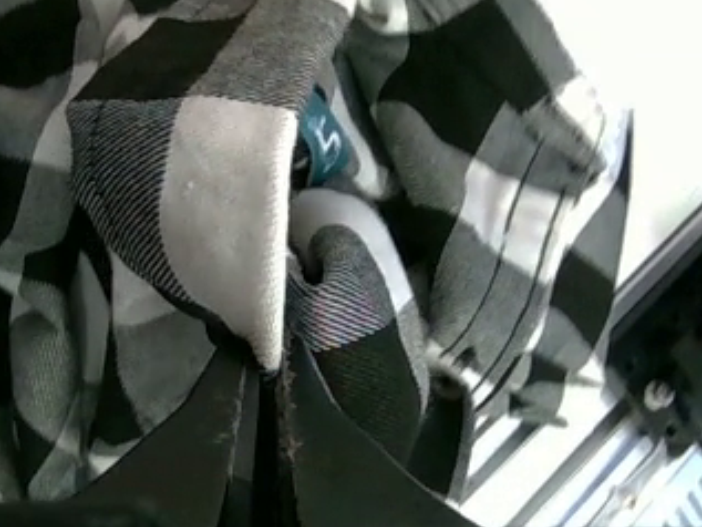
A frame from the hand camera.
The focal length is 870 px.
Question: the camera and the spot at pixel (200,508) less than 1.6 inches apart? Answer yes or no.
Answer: no

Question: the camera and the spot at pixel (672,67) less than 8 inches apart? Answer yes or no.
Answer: no

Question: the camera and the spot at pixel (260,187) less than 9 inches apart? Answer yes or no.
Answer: yes

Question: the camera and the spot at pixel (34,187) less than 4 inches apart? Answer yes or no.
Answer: no

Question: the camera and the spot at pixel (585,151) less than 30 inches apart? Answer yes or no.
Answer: yes

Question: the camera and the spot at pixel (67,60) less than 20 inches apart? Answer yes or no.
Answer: yes

